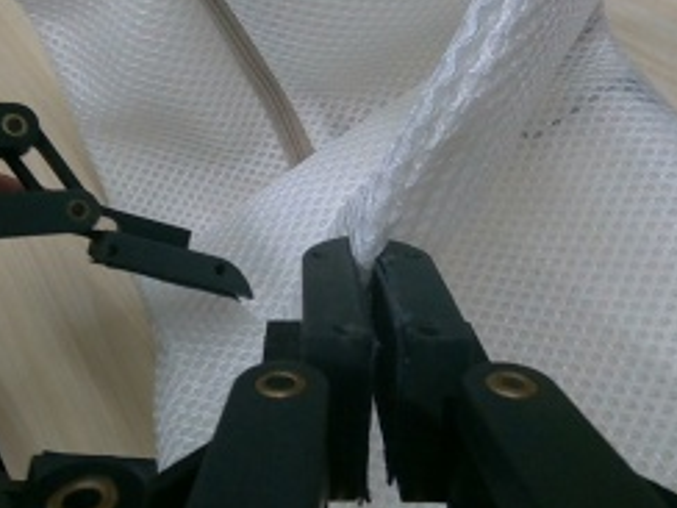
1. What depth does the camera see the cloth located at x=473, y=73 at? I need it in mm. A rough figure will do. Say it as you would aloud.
Ninety-eight millimetres
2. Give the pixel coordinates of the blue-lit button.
No blue-lit button in this image
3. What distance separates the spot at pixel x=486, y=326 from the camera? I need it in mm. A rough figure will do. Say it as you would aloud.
One hundred seventy-four millimetres
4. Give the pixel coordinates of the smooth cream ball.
Not in the image
